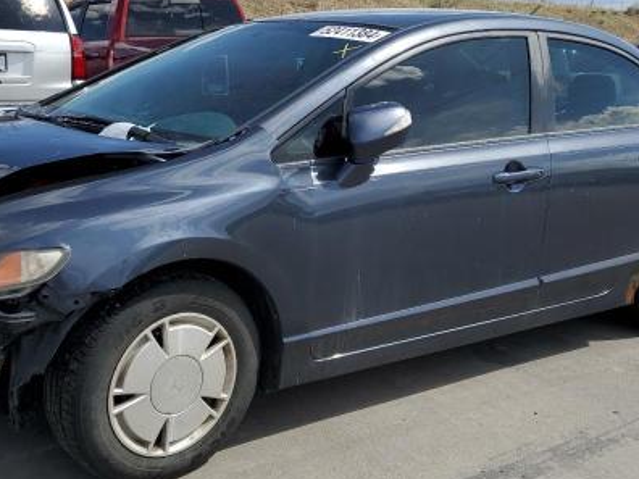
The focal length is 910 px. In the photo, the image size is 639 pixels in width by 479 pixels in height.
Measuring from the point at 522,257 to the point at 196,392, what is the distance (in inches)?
66.7

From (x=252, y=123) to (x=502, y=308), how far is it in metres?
1.47

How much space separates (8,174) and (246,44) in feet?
4.84

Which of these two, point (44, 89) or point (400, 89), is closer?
point (400, 89)

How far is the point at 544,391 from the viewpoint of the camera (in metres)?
4.24

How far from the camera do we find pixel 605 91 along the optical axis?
4.66 m

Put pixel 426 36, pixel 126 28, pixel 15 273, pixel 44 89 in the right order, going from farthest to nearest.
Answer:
pixel 126 28, pixel 44 89, pixel 426 36, pixel 15 273

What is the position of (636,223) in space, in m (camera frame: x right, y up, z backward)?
(1.59, 0.08, -4.65)

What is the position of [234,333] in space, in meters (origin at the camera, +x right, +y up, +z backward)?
(-0.30, -0.33, -3.20)

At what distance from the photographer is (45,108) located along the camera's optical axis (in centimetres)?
421

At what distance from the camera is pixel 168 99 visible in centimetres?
385

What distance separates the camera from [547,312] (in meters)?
4.33

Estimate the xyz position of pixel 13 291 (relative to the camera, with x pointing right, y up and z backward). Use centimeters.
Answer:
(-93, -16, -273)

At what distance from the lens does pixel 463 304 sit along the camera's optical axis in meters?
3.90

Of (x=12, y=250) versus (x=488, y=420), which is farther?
(x=488, y=420)

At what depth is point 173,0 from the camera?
11687 millimetres

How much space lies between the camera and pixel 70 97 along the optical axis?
434cm

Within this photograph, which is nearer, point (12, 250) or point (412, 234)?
point (12, 250)

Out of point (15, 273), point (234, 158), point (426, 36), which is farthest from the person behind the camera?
point (426, 36)

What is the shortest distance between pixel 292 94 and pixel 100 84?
1317 millimetres

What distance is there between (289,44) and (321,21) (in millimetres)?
282

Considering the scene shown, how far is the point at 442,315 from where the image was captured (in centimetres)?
383

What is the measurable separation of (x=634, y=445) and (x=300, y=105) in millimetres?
1910
